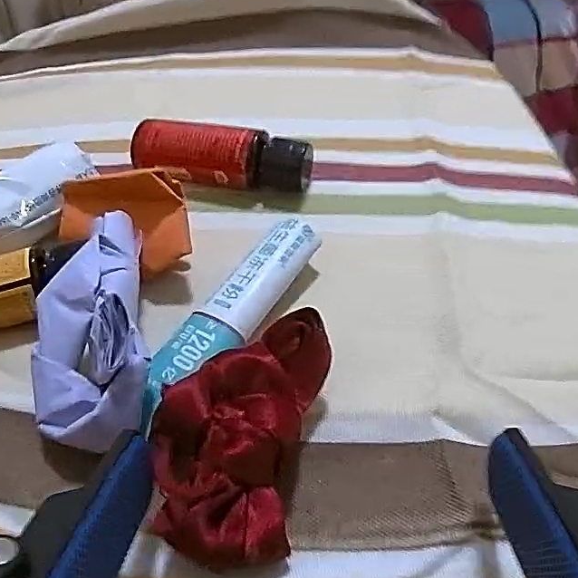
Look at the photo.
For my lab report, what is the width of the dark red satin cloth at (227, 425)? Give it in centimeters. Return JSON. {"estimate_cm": 3.3}
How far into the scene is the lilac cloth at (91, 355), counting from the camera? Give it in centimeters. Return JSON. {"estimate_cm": 13.2}
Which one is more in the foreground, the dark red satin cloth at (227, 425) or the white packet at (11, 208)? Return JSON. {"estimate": "dark red satin cloth"}
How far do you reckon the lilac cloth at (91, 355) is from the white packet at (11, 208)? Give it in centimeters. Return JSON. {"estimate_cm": 8.1}
